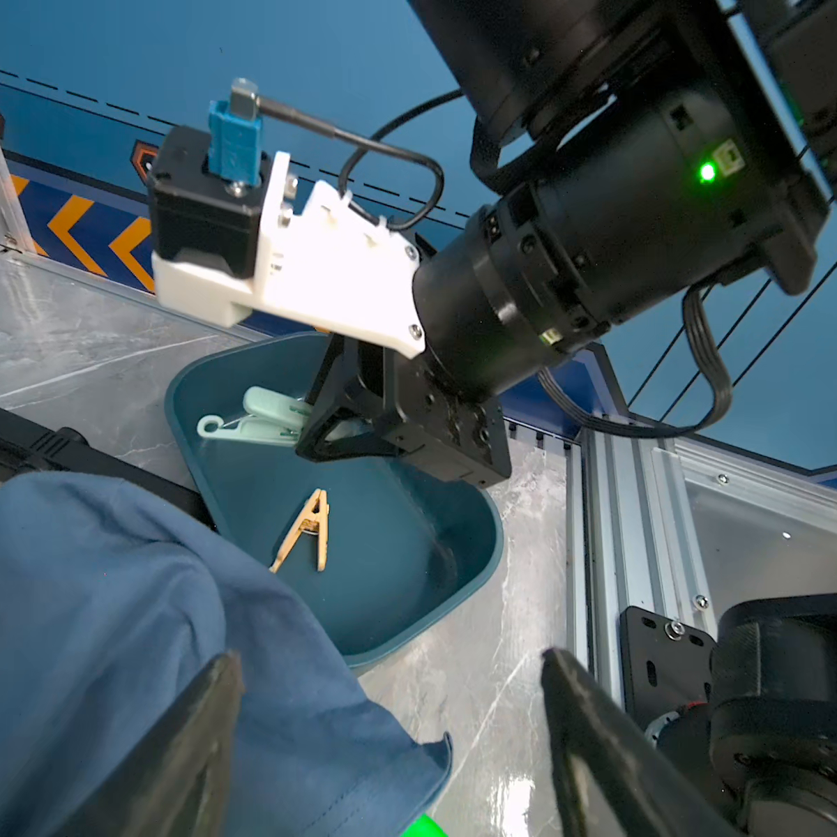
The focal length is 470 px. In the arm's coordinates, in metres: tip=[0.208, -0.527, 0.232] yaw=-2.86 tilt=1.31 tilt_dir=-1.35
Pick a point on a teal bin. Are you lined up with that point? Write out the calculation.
Teal bin: pixel (416, 530)
Spot straight below the gripper: (337, 803)
Gap right in the picture ≈ 0.057 m
Gap up in the picture ≈ 0.178 m
Picture right, in the arm's axes = (cos(yaw), sin(yaw)) = (cos(-2.86), sin(-2.86)) = (-0.961, -0.278)
Picture up, in the arm's axes = (-sin(yaw), cos(yaw)) = (0.278, -0.961)
Move = gap right × picture right + gap up × picture up = 0.057 × (-0.961, -0.278) + 0.178 × (0.278, -0.961) = (-0.005, -0.187) m
Target = tip + move = (0.208, -0.527) + (-0.005, -0.187) = (0.203, -0.714) m
Distance to move = √((-0.005)² + (-0.187)²) = 0.187 m
Lined up (within 0.02 m)? 0.187 ≥ 0.02, so no
